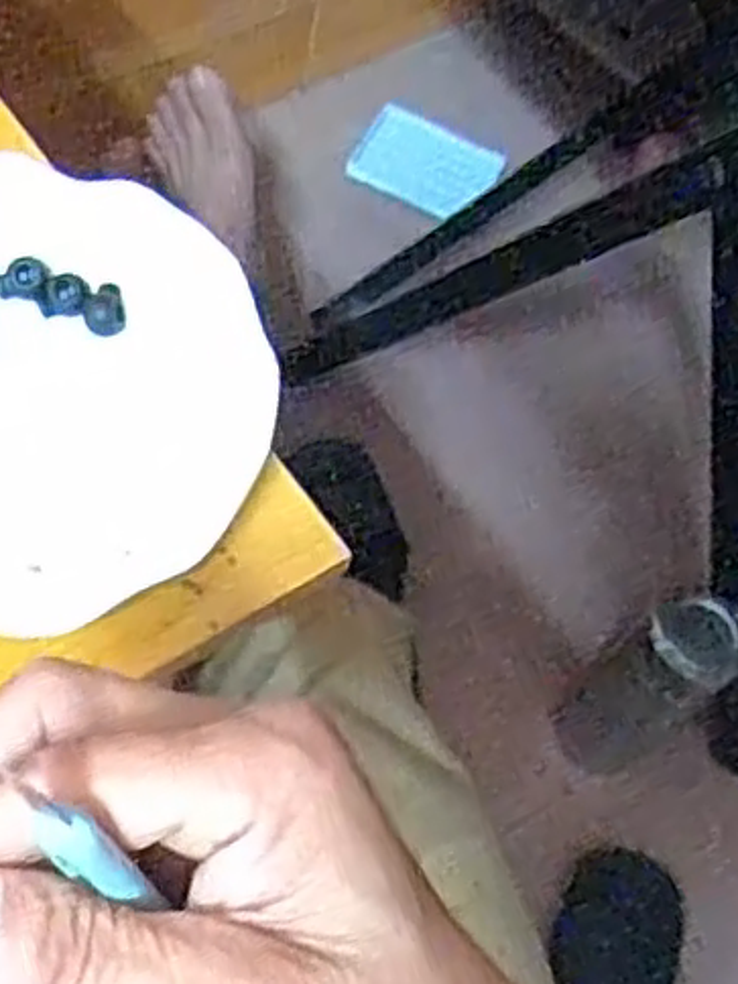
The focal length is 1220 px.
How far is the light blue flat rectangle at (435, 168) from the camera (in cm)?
113.7
